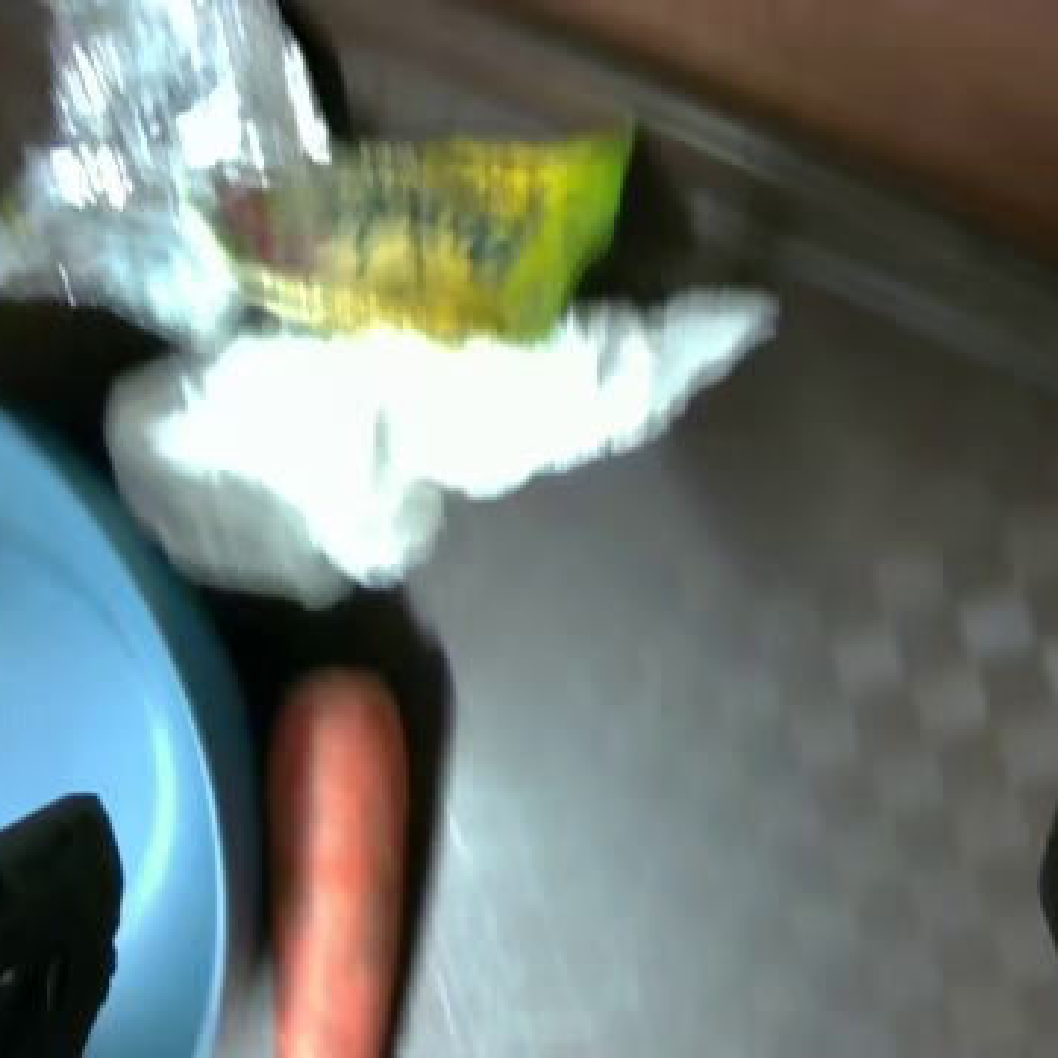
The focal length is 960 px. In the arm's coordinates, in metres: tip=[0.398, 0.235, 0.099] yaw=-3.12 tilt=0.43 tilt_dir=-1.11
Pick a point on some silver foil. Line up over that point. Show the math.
Silver foil: pixel (186, 104)
Where the gripper would land: (658, 675)
Offset right in the image ≈ -0.095 m
Offset up in the image ≈ 0.116 m
Image right, in the arm's axes = (cos(yaw), sin(yaw)) = (cos(-3.12), sin(-3.12)) = (-1.000, -0.022)
Image up, in the arm's axes = (-sin(yaw), cos(yaw)) = (0.022, -1.000)
Move = offset right · image right + offset up · image up = -0.095 · (-1.000, -0.022) + 0.116 · (0.022, -1.000) = (0.098, -0.114) m
Goal = tip + move = (0.398, 0.235) + (0.098, -0.114) = (0.496, 0.121) m
Distance to move = √(0.098² + (-0.114)²) = 0.150 m
Lined up before the move (within 0.02 m)? 0.150 ≥ 0.02, so no
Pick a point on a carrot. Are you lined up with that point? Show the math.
Carrot: pixel (342, 789)
Where the gripper would land: (658, 675)
Offset right in the image ≈ -0.059 m
Offset up in the image ≈ -0.021 m
Image right, in the arm's axes = (cos(yaw), sin(yaw)) = (cos(-3.12), sin(-3.12)) = (-1.000, -0.022)
Image up, in the arm's axes = (-sin(yaw), cos(yaw)) = (0.022, -1.000)
Move = offset right · image right + offset up · image up = -0.059 · (-1.000, -0.022) + (-0.021) · (0.022, -1.000) = (0.059, 0.022) m
Goal = tip + move = (0.398, 0.235) + (0.059, 0.022) = (0.457, 0.257) m
Distance to move = √(0.059² + 0.022²) = 0.063 m
Lined up (within 0.02 m)? 0.063 ≥ 0.02, so no
